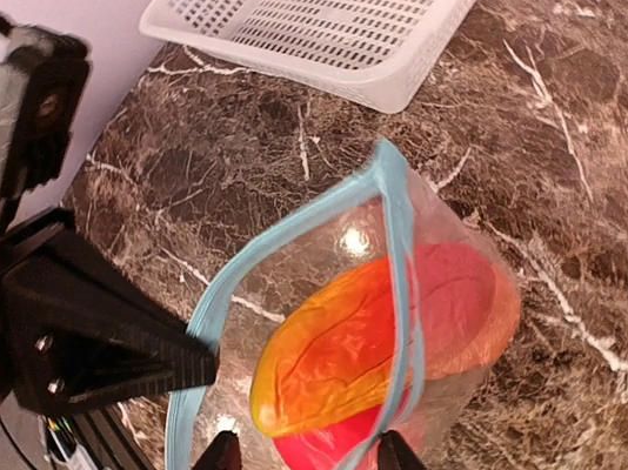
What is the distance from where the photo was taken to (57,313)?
11.1 centimetres

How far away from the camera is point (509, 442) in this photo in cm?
23.1

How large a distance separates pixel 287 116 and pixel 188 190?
131 millimetres

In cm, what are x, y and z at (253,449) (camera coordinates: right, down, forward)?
(-5.0, 17.9, 30.2)

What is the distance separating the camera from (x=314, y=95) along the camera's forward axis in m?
0.385

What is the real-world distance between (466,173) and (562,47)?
0.164 m

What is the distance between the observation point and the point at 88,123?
53.9 centimetres

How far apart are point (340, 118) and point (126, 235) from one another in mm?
279

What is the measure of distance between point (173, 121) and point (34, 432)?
18.62 inches

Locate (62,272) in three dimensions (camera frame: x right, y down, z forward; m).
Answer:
(-0.087, 0.012, 0.121)

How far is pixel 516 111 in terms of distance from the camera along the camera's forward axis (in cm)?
29.8

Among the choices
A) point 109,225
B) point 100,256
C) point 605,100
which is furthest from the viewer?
point 109,225

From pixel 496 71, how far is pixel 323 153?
0.176 meters

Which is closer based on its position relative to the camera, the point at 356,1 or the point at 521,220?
the point at 521,220

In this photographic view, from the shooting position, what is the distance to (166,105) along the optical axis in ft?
1.583

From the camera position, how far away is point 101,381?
0.132 m

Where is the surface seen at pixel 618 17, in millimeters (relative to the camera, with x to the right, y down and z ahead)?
(297, -215, 276)

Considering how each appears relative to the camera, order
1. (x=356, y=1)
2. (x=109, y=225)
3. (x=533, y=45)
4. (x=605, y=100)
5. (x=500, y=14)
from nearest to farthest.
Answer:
1. (x=605, y=100)
2. (x=533, y=45)
3. (x=500, y=14)
4. (x=356, y=1)
5. (x=109, y=225)

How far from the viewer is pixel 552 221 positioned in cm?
26.4

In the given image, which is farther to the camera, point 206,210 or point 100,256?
point 206,210

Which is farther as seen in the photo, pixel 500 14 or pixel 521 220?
pixel 500 14

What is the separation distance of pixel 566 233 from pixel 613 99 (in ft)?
0.436

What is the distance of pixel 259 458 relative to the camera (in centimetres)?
29.8
